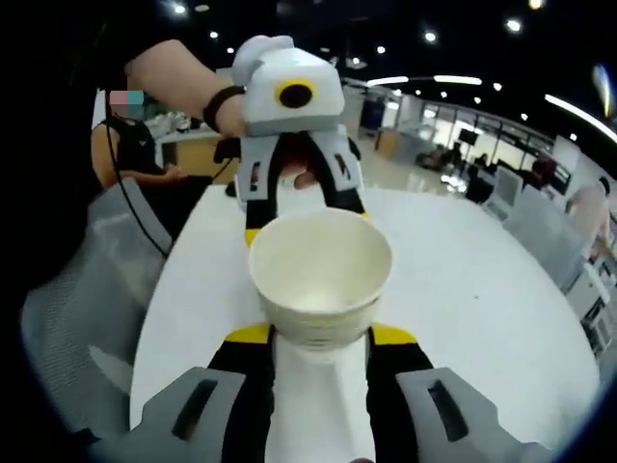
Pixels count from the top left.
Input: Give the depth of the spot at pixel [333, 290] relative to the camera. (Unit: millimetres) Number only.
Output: 128
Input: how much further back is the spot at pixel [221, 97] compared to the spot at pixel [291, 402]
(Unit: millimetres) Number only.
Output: 28
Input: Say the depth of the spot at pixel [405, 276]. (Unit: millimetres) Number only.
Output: 357
